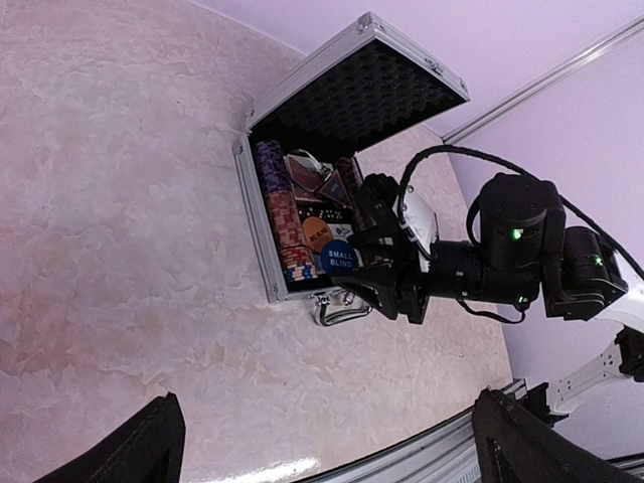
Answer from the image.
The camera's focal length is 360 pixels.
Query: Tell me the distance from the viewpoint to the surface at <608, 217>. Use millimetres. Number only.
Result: 665
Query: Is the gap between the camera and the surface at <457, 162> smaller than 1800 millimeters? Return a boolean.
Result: true
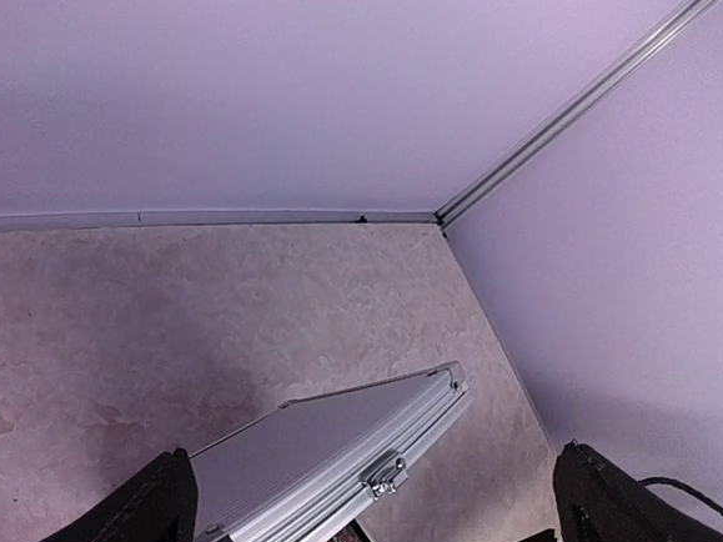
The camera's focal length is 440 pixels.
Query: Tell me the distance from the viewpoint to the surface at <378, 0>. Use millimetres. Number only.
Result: 356
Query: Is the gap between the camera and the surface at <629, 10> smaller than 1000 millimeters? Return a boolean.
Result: true
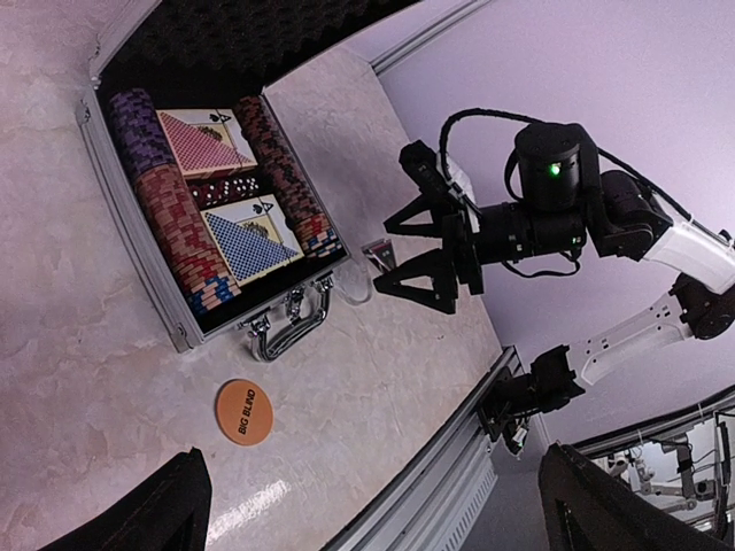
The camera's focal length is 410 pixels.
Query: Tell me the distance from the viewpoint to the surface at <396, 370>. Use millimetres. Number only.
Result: 451
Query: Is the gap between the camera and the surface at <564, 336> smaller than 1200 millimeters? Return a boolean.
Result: true
